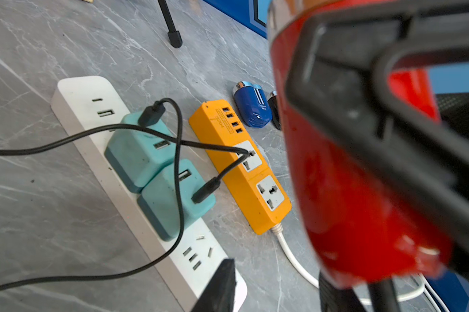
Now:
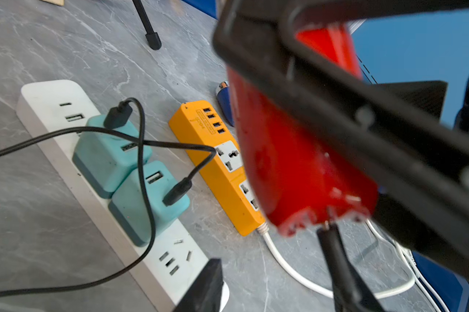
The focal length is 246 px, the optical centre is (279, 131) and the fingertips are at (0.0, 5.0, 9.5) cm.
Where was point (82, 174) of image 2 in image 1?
[113, 169]
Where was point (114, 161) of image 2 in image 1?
[147, 158]
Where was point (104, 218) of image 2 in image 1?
[131, 212]
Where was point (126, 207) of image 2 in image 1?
[156, 203]
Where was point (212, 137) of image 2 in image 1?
[230, 136]
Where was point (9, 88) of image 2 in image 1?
[44, 82]
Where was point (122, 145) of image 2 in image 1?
[155, 143]
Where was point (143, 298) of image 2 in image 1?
[166, 290]
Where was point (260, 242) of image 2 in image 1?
[274, 241]
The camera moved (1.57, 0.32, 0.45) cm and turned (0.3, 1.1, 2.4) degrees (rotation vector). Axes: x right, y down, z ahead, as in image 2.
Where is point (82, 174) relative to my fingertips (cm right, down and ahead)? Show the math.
Same point in image 1: (113, 169)
Lens distortion: small
Corrected for the turn = (113, 169) rotated by (-0.3, -1.1, -2.4) degrees = (108, 178)
Shift in x = 108 - 82 = 26 px
Pixels from centre = 108 - 279 = -171 px
Depth = (focal length * move right - pixels from centre * move ahead) / shift = (246 * 1.57 - (-171) * 0.45) / 26 = (386.22 - (-76.95)) / 26 = 463.17 / 26 = 17.8 cm
Right of the camera ~ -14.3 cm
Down from the camera ~ 2.9 cm
Offset = (right, down, depth) - fingertips = (-14.3, 2.9, 17.8) - (0.0, 5.0, 9.5) = (-14.3, -2.1, 8.3) cm
Would the fingertips close on that exact spot? no
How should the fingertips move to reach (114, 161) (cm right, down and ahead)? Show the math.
Same point in image 1: (147, 158)
Lens distortion: small
Corrected for the turn = (147, 158) rotated by (-0.3, -1.1, -2.4) degrees = (142, 165)
Shift in x = 142 - 114 = 28 px
Pixels from centre = 142 - 279 = -137 px
Depth = (focal length * move right - pixels from centre * move ahead) / shift = (246 * 1.57 - (-137) * 0.45) / 28 = (386.22 - (-61.65)) / 28 = 447.87 / 28 = 16.0 cm
Right of the camera ~ -10.8 cm
Down from the camera ~ 1.8 cm
Offset = (right, down, depth) - fingertips = (-10.8, 1.8, 16.0) - (0.0, 5.0, 9.5) = (-10.8, -3.2, 6.5) cm
Would the fingertips close on that exact spot? no
